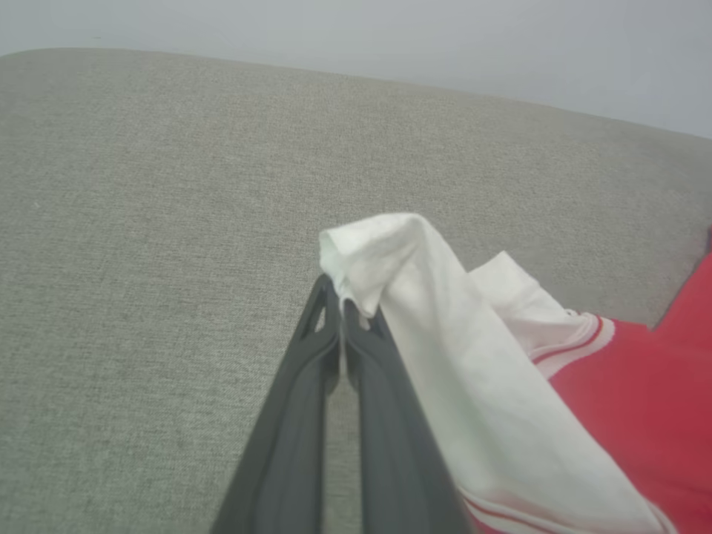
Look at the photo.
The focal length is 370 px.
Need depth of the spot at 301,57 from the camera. Its depth is about 0.555 meters.
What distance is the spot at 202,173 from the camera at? 0.257 meters from the camera.
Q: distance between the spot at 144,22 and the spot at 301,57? Roughly 0.237 meters in a straight line.
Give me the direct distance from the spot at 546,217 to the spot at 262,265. Looks like 0.214 meters.
